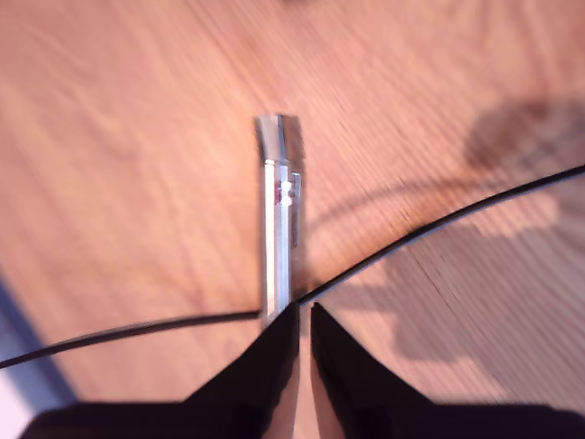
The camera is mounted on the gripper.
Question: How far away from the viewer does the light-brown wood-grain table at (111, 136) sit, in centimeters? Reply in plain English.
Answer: The camera sees the light-brown wood-grain table at (111, 136) at a depth of 22.5 cm.

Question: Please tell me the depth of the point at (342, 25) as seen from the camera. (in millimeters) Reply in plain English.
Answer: The distance between the lens and the point at (342, 25) is 194 mm.

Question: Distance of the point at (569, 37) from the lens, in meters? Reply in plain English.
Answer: In this image, the depth of the point at (569, 37) is roughly 0.176 m.

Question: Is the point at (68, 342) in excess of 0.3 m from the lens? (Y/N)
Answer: N

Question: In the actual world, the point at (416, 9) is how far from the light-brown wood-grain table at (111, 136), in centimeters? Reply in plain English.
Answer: A string stretched from the point at (416, 9) to the light-brown wood-grain table at (111, 136) would measure 15.8 cm.

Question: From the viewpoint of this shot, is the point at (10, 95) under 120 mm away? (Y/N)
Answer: N

